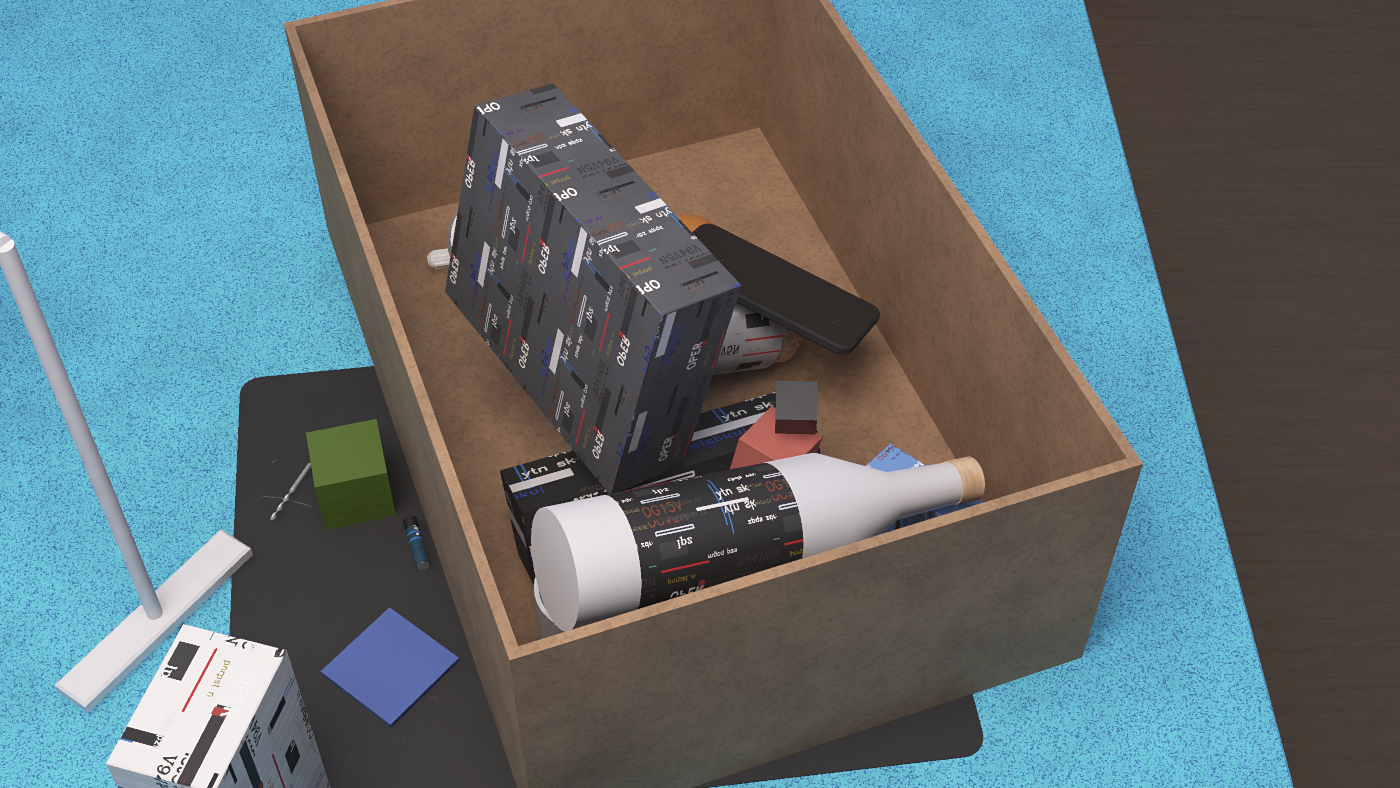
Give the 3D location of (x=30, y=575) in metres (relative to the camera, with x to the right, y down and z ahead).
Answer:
(-0.484, 0.131, 1.290)

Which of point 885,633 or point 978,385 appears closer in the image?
point 885,633

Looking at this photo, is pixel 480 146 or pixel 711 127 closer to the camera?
pixel 480 146

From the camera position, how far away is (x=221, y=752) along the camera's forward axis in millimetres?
1003

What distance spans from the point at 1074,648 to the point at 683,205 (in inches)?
20.90

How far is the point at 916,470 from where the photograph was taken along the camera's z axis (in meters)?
1.17

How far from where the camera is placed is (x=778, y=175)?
1564 millimetres

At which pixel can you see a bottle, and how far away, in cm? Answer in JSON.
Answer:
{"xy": [722, 528], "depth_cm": 107.7}

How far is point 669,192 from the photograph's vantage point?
155.0 cm

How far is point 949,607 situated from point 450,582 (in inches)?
14.11

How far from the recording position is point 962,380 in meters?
1.30

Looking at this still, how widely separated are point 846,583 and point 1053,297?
0.50m

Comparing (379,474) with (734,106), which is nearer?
(379,474)

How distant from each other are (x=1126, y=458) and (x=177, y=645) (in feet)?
1.90

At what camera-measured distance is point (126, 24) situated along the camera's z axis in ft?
5.58

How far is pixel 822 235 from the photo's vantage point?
59.70 inches

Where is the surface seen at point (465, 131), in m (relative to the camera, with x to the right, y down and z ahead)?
(-0.195, -0.219, 1.486)

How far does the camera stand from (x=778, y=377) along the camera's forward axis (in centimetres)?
141.3
